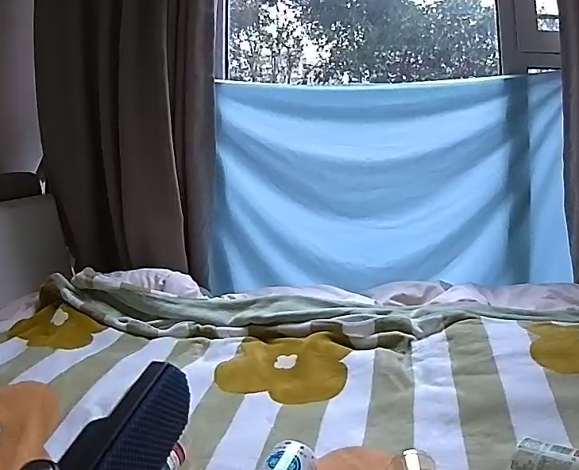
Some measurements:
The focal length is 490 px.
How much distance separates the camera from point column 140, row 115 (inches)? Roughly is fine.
49

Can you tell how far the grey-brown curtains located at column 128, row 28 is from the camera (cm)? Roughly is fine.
122

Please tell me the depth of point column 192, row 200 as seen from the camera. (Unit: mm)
1353

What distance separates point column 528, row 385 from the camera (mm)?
665

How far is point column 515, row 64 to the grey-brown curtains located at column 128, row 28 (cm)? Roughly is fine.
111

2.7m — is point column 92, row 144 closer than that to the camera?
Yes.

